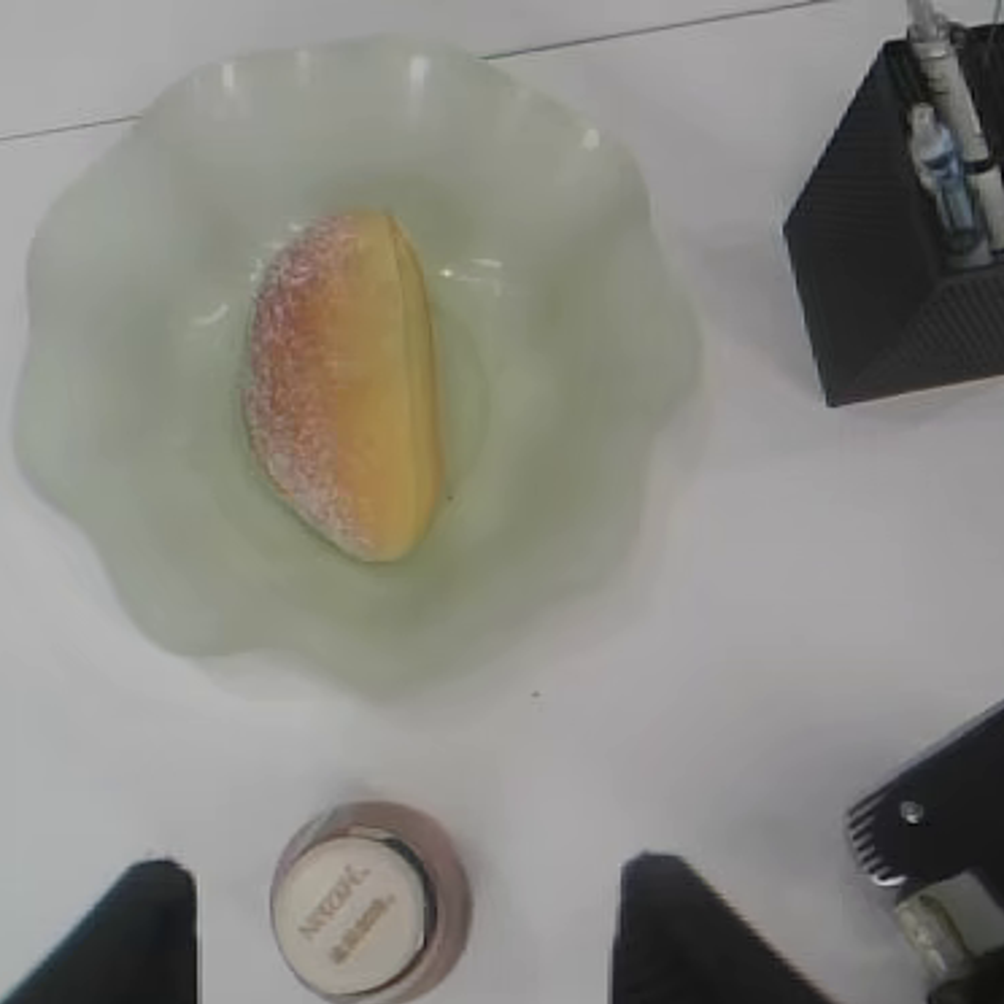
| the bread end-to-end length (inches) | 4 |
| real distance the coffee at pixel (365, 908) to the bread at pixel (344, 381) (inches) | 7 |
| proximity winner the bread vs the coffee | coffee |
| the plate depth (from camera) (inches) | 18 |
